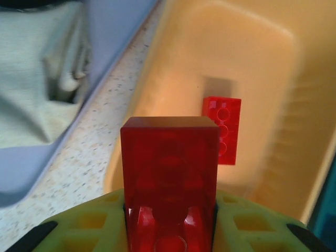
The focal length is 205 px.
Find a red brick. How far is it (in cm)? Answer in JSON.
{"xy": [169, 157], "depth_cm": 6.5}
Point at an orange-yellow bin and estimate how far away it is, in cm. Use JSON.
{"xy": [262, 52], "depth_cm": 21.6}
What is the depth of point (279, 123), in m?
0.222
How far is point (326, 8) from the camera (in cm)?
16.8
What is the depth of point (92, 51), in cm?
19.8
